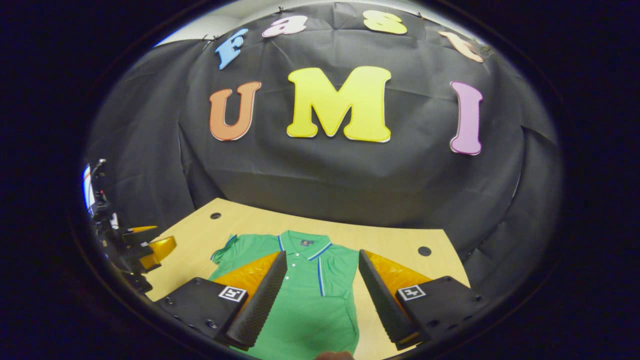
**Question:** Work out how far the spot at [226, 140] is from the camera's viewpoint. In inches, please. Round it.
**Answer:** I'd estimate 23 inches.

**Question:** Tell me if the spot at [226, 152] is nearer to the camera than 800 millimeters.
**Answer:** yes

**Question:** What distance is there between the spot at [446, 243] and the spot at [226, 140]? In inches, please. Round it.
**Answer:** I'd say 41 inches.

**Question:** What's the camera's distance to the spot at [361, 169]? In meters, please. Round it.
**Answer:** I'd say 0.51 meters.

